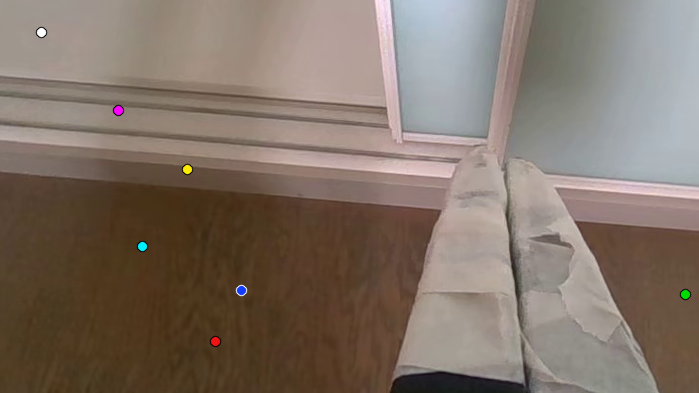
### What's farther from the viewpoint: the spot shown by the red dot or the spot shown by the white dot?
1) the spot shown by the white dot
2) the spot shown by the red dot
1

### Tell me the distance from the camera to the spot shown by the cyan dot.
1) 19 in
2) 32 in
2

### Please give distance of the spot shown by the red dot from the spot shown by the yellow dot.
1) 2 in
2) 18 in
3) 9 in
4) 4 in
3

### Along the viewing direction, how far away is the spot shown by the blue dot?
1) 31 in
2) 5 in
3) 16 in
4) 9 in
1

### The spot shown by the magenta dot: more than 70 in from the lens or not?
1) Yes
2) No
2

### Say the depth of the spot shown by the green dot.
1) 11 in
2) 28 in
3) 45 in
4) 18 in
2

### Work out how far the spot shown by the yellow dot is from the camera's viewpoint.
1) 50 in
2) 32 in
2

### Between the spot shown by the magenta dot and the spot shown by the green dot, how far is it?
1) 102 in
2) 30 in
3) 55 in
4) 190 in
2

